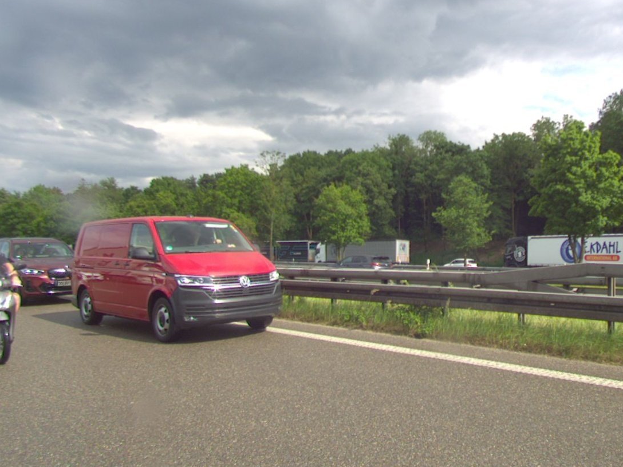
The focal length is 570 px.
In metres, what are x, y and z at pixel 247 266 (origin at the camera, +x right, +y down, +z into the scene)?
(-0.97, 0.50, 9.06)

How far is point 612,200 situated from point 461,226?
12.2 metres

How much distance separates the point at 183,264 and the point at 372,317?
313 centimetres

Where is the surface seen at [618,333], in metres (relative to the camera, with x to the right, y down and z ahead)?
(3.91, 1.25, 6.84)

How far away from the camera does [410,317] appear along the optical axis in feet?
28.5

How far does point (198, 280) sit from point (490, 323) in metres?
4.22

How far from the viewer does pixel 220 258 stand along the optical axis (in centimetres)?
906

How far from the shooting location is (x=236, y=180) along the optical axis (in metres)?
68.3

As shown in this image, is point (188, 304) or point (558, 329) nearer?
point (558, 329)

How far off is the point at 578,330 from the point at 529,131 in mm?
75116

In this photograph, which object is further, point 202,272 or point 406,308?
point 406,308

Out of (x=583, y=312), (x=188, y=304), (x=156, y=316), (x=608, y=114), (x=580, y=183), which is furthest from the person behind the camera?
(x=608, y=114)

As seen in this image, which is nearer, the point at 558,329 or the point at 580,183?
the point at 558,329

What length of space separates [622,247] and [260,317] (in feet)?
152

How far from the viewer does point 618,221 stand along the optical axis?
36.7 metres

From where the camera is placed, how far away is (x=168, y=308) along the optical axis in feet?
28.7

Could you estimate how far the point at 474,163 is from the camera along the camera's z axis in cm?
7233

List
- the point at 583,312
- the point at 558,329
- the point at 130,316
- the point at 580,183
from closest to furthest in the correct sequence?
1. the point at 583,312
2. the point at 558,329
3. the point at 130,316
4. the point at 580,183

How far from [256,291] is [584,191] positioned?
32.1m

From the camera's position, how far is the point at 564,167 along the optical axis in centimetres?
3516

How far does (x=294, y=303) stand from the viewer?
11374 millimetres

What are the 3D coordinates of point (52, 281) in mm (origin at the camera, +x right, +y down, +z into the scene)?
(-6187, 1140, 14923)

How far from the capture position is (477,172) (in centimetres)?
7135
